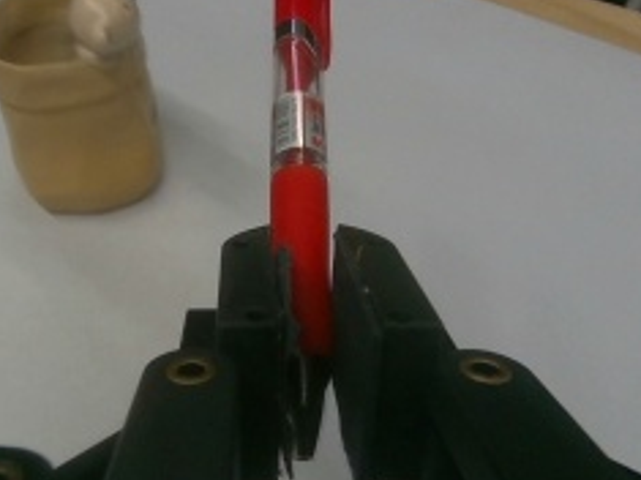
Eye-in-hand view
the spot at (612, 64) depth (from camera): 39 centimeters
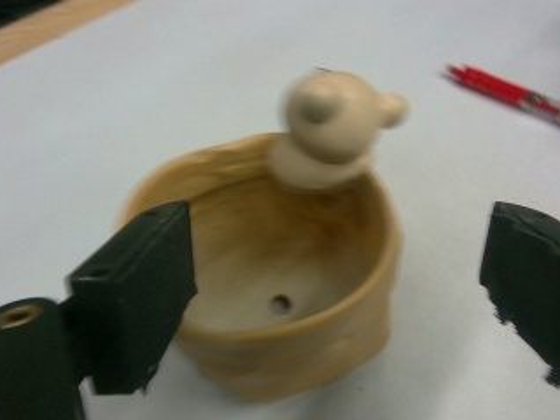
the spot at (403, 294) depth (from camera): 17 centimeters
